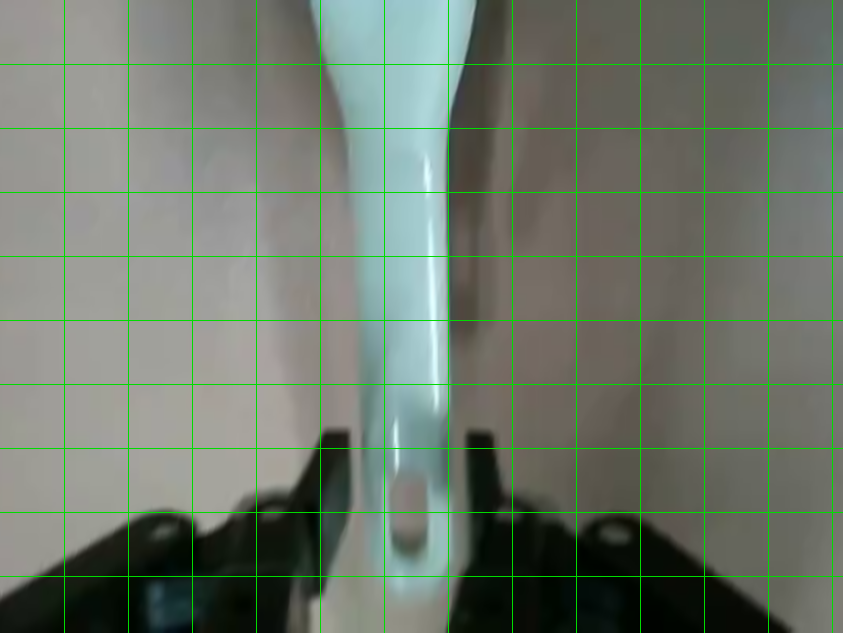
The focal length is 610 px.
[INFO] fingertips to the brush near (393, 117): 86mm
